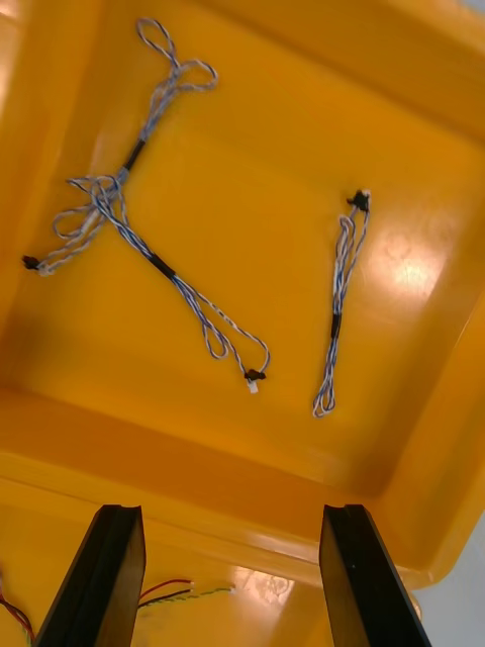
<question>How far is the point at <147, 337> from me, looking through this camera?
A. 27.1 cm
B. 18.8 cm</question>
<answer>A</answer>
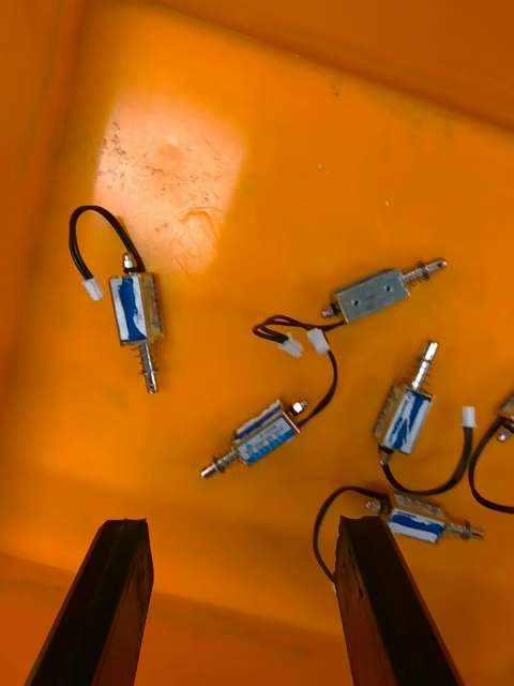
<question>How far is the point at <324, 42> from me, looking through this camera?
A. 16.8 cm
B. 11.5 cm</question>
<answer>A</answer>
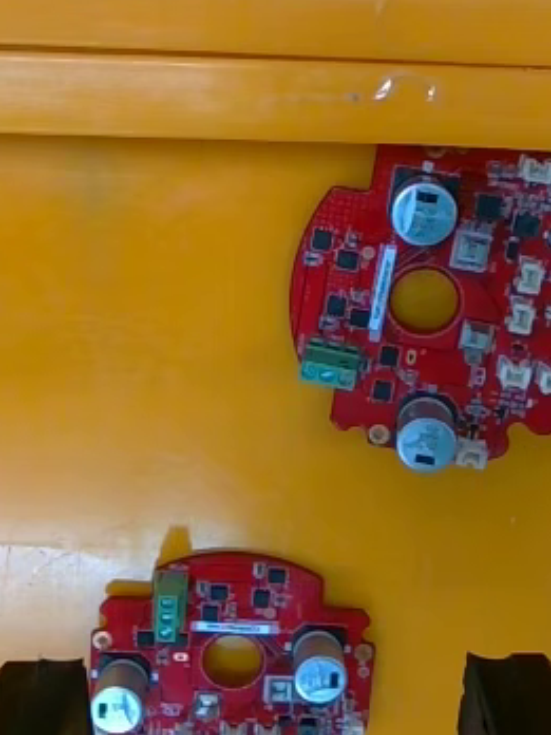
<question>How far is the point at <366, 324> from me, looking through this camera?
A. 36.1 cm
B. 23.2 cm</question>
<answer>B</answer>
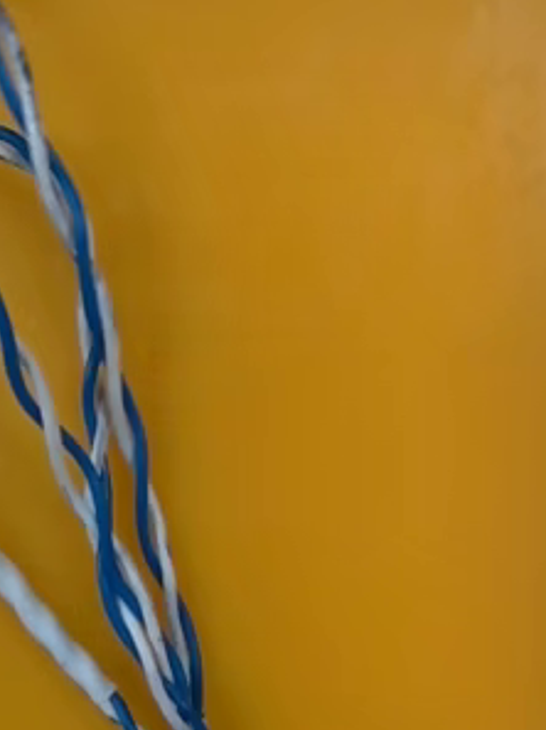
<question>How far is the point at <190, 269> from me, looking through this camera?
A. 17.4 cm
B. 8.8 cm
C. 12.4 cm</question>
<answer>B</answer>
